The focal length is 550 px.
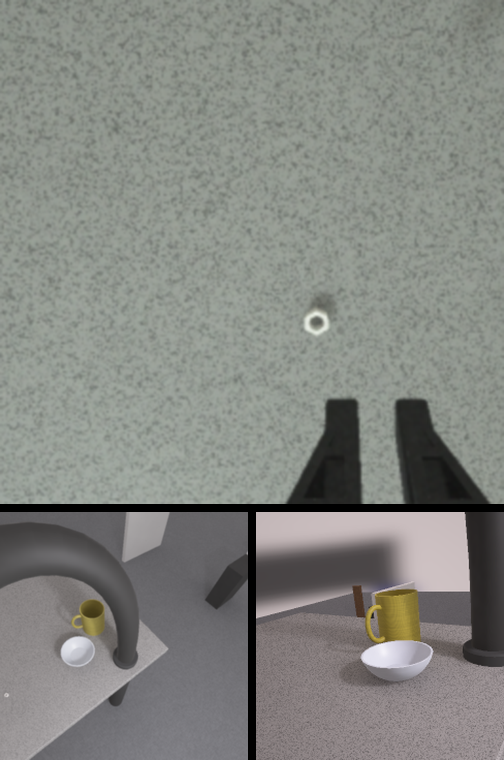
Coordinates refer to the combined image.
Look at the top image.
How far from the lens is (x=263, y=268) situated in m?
0.242

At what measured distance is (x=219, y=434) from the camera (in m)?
0.263

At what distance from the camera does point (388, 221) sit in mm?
232

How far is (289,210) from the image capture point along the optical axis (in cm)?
23.4

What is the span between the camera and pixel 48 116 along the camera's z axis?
232 mm

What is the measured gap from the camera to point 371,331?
0.246m

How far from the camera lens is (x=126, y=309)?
0.251 meters

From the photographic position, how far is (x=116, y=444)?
26.7 centimetres

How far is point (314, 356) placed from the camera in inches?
9.87
